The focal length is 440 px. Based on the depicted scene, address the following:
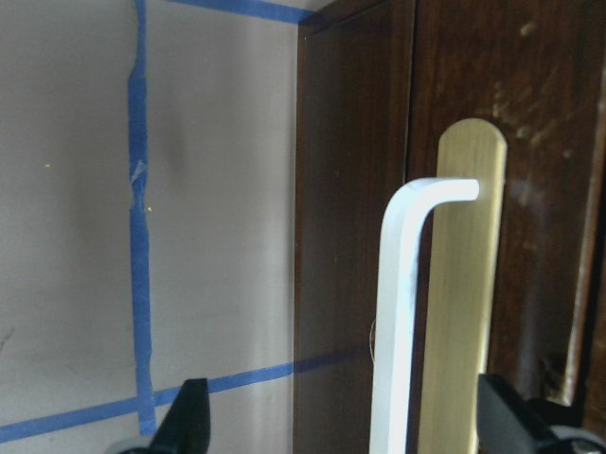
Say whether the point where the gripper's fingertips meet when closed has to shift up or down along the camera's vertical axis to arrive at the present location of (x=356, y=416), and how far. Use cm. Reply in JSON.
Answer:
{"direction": "down", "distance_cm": 4.9}

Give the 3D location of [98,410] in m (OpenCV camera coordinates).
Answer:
(-0.125, 0.110, 0.265)

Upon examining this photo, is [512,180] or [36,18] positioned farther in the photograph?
[36,18]

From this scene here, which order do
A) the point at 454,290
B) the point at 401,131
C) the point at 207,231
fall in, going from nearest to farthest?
1. the point at 454,290
2. the point at 401,131
3. the point at 207,231

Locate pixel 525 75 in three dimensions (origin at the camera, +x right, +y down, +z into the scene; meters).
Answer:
(0.071, -0.049, 0.141)

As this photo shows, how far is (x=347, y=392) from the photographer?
0.837 ft

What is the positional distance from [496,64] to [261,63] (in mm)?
165

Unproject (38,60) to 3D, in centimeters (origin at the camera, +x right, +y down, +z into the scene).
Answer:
(-13.7, -8.7, 22.4)

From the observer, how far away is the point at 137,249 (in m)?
0.261

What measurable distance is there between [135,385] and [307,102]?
207 millimetres

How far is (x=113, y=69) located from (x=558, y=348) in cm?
24.5

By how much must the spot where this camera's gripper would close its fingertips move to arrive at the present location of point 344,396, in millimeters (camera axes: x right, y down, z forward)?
(10, 42, 99)

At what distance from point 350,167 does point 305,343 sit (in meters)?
0.133

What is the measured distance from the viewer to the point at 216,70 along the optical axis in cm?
26.6

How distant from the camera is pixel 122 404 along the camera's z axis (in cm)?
27.1

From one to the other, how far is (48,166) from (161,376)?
0.469 ft

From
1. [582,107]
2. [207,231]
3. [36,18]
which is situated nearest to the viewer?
[582,107]

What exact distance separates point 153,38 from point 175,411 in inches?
8.17

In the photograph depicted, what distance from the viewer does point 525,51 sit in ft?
0.460

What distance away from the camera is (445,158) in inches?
6.59

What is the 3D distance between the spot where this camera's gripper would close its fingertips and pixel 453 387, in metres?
0.044

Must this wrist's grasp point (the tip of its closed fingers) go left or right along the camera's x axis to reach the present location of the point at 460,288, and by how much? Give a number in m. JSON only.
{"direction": "right", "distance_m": 0.045}

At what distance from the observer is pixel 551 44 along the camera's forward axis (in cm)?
13.3

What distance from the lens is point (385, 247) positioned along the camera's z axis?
0.150m

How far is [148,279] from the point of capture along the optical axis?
26.7 centimetres

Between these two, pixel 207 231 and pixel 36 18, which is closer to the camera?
pixel 36 18

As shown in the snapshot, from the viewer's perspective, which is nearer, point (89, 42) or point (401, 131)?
point (401, 131)
